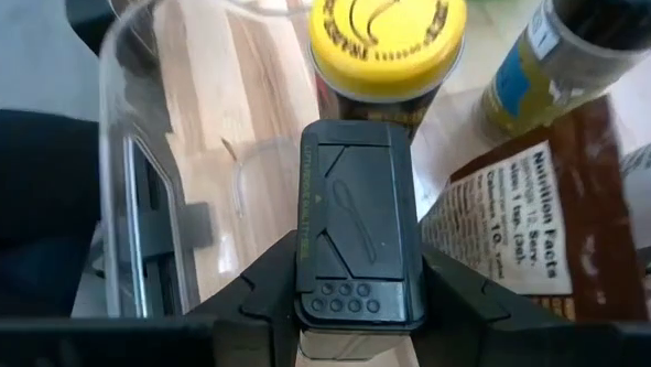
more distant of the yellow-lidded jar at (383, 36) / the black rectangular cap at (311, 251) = yellow-lidded jar
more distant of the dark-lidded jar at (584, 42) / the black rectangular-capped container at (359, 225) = dark-lidded jar
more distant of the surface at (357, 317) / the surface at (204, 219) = surface at (204, 219)
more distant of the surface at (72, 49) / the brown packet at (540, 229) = surface at (72, 49)
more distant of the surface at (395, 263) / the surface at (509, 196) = surface at (509, 196)
